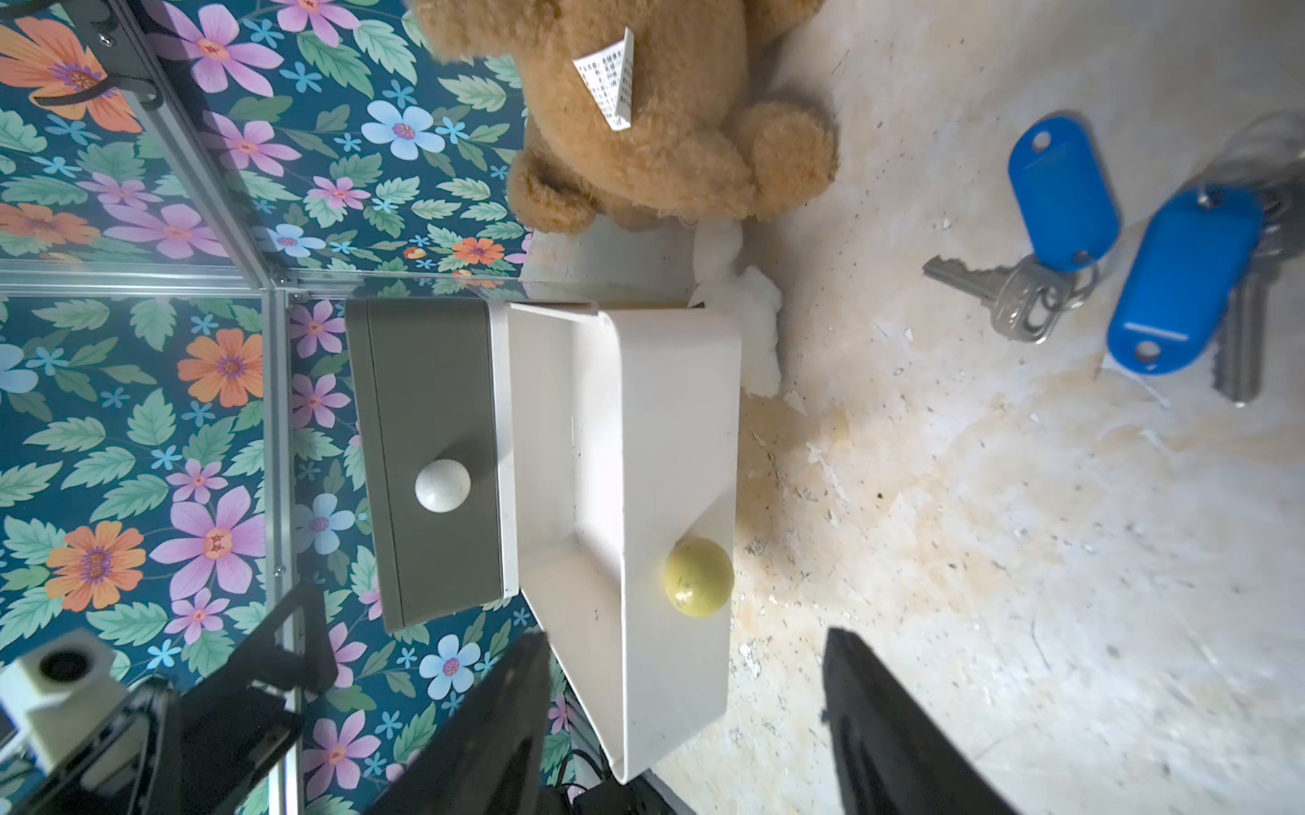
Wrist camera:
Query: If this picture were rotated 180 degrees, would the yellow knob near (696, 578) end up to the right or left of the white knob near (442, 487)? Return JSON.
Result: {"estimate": "left"}
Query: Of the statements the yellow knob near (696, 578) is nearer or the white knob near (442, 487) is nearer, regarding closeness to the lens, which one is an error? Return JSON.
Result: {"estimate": "the white knob is nearer"}
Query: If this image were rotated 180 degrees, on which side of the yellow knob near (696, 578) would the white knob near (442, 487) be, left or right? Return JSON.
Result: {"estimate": "right"}
